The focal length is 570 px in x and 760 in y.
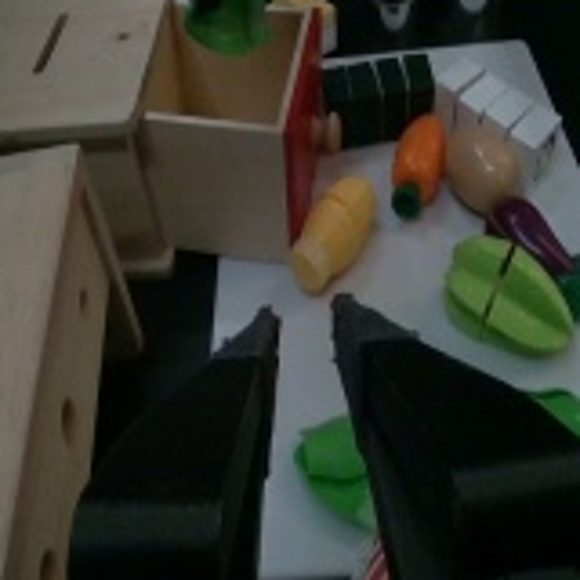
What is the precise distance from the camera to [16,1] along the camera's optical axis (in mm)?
413

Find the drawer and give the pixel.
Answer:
(237, 128)

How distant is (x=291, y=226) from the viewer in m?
0.371

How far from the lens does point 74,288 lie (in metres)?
0.277

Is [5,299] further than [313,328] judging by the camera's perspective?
No

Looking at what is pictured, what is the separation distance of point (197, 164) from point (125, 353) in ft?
0.332

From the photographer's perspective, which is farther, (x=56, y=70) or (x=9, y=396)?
(x=56, y=70)

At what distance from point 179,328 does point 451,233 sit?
19.0cm

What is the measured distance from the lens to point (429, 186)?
1.284ft

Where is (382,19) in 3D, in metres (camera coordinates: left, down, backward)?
(-0.088, -0.193, -0.530)

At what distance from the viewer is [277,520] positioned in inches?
12.09

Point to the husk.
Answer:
[241,19]

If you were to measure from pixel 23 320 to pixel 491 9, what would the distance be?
467 millimetres

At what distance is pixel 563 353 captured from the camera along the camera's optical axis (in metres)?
0.336

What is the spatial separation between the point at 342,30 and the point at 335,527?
0.371m

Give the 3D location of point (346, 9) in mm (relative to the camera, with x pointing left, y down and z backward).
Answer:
(-57, -213, -561)

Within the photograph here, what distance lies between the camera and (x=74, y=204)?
279 millimetres

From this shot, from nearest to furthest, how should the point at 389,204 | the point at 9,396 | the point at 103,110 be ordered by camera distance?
the point at 9,396 → the point at 103,110 → the point at 389,204

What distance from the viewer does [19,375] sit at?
222mm
